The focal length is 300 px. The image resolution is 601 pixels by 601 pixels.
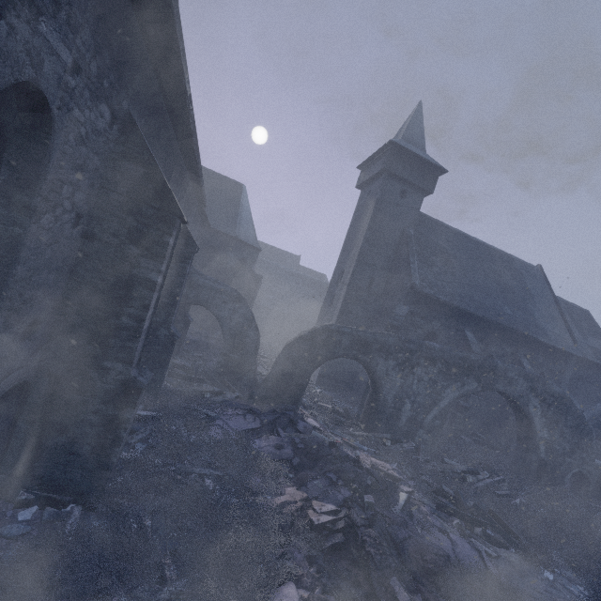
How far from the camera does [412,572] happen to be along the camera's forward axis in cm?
550

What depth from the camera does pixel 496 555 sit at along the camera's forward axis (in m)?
7.25

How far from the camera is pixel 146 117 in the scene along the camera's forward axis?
5387mm

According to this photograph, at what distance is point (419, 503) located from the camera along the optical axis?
8367 mm

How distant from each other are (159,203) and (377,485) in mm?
7897

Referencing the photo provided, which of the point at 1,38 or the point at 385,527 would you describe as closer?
the point at 1,38

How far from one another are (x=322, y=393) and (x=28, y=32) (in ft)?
50.5

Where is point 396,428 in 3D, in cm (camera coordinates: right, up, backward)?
(389, -519, -1216)

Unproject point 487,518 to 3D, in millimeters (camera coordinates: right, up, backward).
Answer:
(5148, -6000, -8258)

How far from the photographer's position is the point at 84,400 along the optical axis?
15.6 feet

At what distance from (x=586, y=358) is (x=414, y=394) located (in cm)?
1596

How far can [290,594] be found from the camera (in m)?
4.27

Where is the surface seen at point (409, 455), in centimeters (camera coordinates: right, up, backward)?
(412, -585, -1132)

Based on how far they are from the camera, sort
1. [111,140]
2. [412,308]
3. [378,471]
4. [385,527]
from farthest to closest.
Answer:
[412,308], [378,471], [385,527], [111,140]

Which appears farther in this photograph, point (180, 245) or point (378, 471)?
point (180, 245)

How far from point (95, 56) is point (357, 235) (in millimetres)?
17065

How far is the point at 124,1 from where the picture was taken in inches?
145

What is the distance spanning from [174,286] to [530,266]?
85.8 feet

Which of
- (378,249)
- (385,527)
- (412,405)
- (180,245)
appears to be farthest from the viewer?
(378,249)

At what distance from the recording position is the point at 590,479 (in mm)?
13898

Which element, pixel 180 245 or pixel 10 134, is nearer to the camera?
pixel 10 134

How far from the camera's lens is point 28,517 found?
173 inches

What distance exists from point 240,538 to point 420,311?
14355 millimetres
